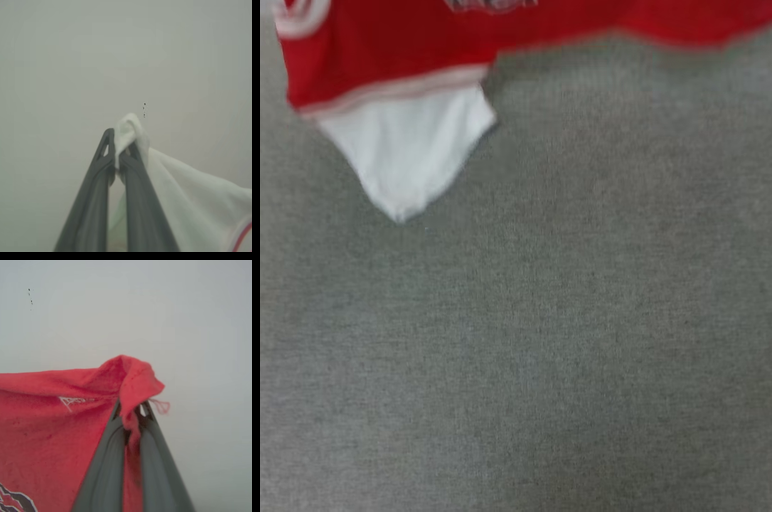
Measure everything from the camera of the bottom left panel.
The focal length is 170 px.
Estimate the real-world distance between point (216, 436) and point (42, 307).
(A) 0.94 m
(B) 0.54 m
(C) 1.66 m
B
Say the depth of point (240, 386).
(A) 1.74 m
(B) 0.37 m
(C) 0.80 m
B
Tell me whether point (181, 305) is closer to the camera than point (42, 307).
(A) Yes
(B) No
A
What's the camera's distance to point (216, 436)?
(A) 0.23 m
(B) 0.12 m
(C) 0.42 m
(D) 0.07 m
C
